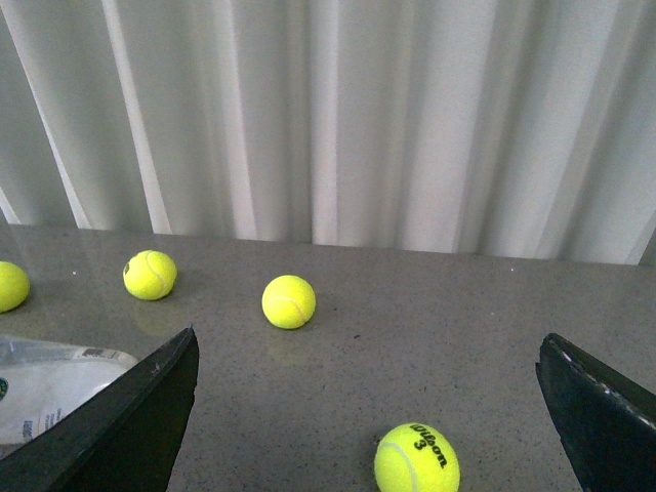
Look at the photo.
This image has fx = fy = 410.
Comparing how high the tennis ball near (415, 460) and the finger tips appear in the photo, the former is lower.
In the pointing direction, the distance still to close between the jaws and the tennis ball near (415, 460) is 11.3 centimeters.
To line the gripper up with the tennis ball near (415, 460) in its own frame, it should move 5.9 centimeters right and 22.6 centimeters down.
